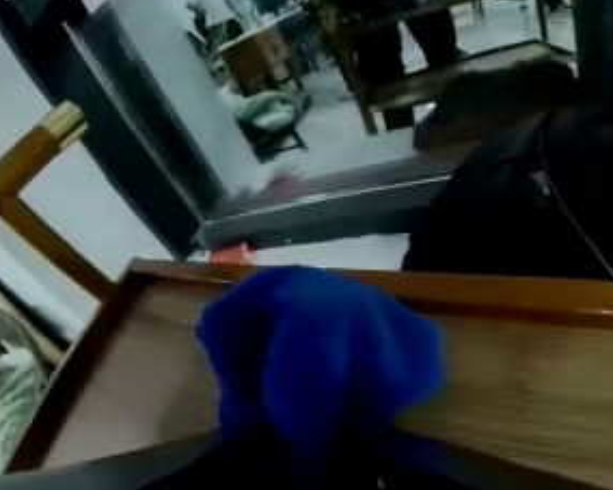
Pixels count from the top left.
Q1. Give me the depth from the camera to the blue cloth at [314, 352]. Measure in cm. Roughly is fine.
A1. Approx. 9cm

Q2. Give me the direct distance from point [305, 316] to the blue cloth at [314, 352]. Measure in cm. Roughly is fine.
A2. Approx. 1cm

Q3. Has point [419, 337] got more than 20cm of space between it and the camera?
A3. No

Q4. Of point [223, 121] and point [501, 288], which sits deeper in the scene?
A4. Point [223, 121]

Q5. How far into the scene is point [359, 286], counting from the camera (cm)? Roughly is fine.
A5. Approx. 11cm

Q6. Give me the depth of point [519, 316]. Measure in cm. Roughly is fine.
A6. Approx. 10cm

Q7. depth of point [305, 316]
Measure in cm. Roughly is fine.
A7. Approx. 10cm

